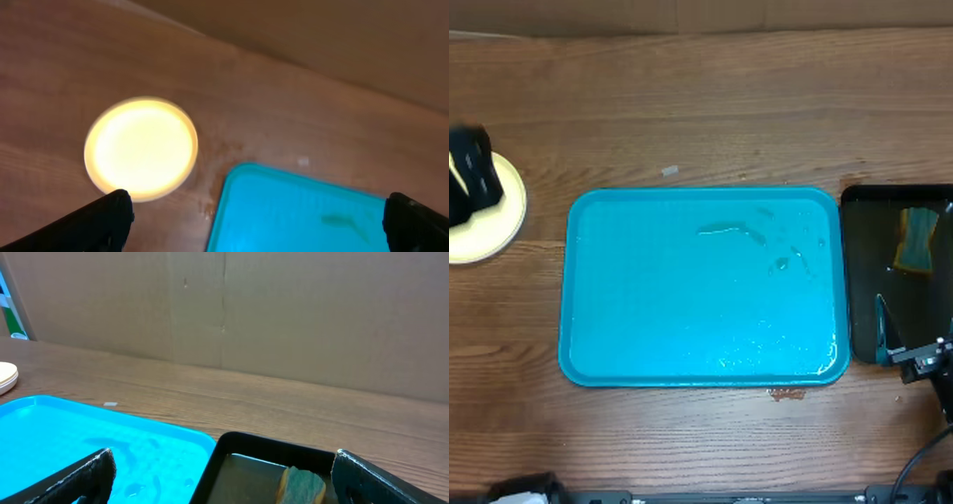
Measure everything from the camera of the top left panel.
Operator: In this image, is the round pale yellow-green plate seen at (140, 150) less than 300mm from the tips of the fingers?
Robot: No.
